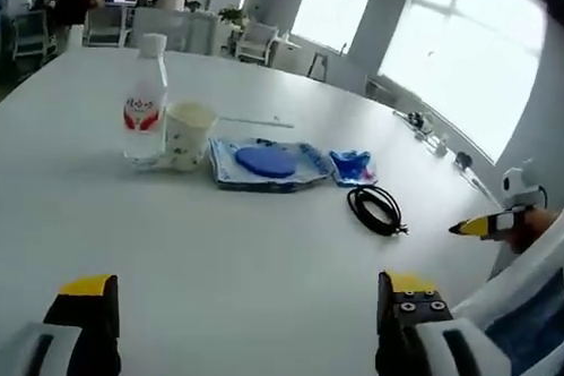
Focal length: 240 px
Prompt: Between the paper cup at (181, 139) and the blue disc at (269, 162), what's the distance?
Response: 6.1 inches

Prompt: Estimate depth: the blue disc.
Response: 15.4 inches

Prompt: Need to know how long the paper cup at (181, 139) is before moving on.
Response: 3.7 inches

